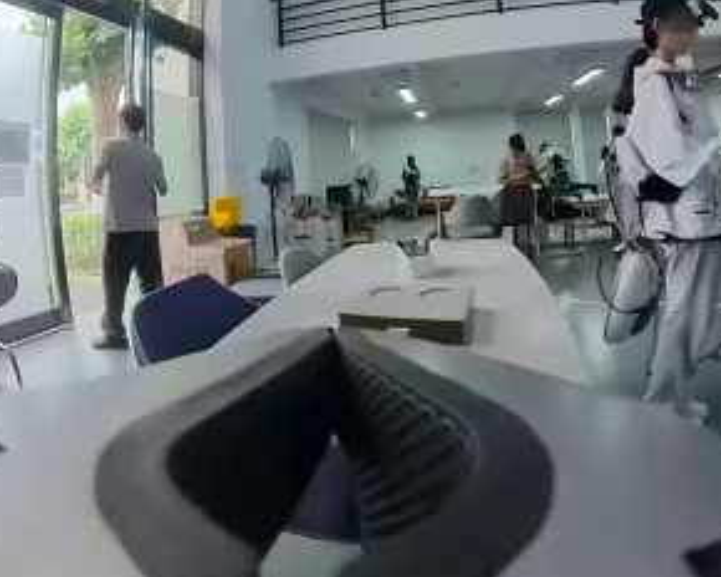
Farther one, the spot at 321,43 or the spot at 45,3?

The spot at 321,43.

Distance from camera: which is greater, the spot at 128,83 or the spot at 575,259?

The spot at 575,259.

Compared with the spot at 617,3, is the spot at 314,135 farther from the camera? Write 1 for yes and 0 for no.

1

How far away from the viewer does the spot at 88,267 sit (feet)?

About 8.4 feet.

